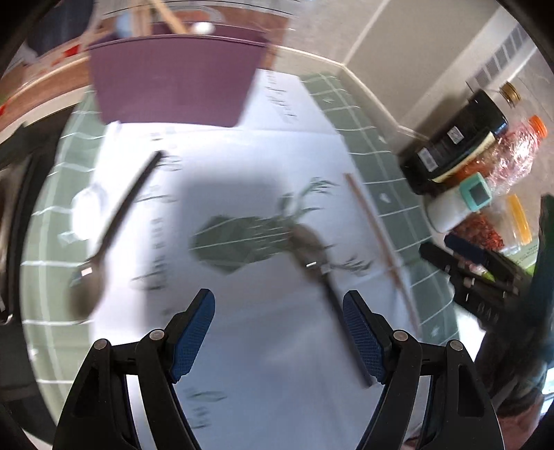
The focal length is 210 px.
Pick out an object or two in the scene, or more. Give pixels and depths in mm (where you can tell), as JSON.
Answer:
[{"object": "white plastic spoon", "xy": [85, 211]}, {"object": "black-handled spoon", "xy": [114, 228], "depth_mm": 134}]

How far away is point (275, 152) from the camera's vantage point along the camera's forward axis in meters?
0.220

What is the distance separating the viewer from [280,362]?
0.451 feet

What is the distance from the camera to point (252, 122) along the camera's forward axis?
0.228m

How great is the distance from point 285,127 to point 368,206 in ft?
0.460

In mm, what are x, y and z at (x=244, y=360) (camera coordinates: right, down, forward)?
(-24, 89, 130)

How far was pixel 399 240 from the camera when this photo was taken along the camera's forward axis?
0.228 metres

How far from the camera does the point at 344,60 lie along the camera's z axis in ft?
1.019

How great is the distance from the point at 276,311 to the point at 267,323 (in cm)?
1.2

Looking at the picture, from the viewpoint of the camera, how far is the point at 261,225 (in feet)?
0.592

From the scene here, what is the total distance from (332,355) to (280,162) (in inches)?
7.53

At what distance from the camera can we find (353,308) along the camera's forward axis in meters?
0.096

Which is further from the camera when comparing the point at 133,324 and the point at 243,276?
the point at 243,276

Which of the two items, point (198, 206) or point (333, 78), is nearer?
point (198, 206)

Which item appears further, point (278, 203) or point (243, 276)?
point (278, 203)

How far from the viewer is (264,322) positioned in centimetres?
14.7

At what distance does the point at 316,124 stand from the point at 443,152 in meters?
0.196

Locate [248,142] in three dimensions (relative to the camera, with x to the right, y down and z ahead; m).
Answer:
(-0.032, -0.098, 0.213)
